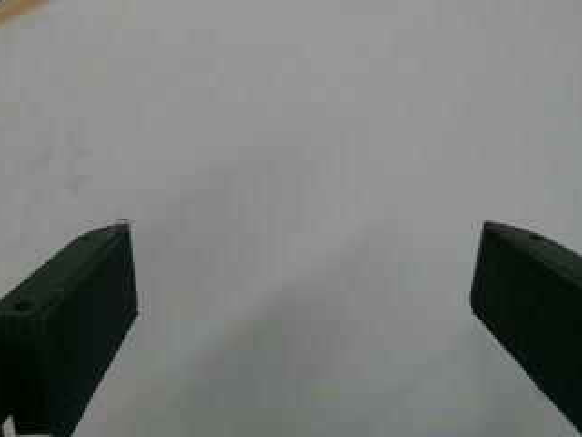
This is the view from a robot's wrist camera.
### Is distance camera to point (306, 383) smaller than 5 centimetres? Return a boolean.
false

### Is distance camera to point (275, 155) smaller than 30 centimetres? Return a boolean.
true

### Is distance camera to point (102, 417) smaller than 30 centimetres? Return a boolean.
true

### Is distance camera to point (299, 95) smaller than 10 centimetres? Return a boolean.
false

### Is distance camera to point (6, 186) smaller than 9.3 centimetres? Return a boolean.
false

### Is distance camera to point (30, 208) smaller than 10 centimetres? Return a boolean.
false

